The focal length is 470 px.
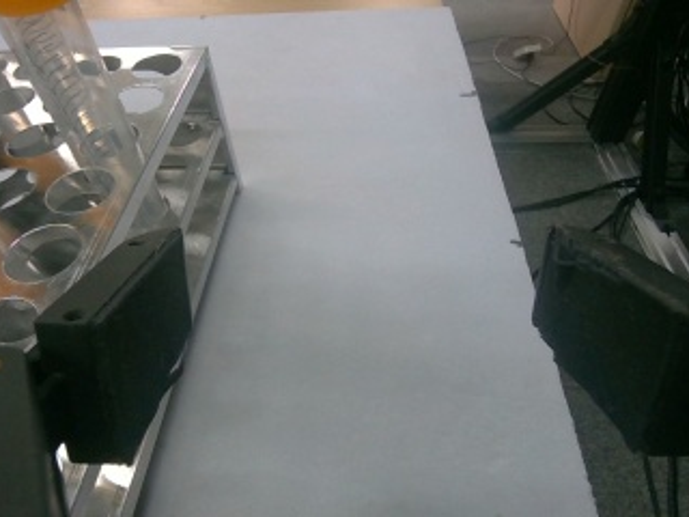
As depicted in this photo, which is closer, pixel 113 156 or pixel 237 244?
pixel 113 156

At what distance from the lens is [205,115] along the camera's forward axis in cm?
20.6

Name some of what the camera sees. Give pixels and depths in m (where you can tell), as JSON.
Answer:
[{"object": "tubes", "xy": [72, 87]}, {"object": "rack", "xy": [35, 216], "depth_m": 0.125}]

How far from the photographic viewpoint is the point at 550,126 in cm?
148.6

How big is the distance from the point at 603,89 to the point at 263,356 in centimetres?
147.6

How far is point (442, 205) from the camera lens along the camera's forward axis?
230mm

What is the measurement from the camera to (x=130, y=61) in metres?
0.179

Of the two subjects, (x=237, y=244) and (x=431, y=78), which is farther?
(x=431, y=78)

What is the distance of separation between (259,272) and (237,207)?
0.044 m

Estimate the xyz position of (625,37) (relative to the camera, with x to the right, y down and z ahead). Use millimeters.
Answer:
(709, -558, 1197)

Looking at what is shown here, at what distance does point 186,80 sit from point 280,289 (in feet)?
0.294

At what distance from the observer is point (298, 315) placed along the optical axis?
191 millimetres

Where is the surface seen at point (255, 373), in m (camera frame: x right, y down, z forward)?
(-0.033, 0.043, 0.174)

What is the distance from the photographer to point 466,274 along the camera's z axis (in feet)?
0.662

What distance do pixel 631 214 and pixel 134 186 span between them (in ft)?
4.430

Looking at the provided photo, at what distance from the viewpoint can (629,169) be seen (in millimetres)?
1320

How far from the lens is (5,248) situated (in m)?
0.119

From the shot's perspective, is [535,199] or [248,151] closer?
[248,151]
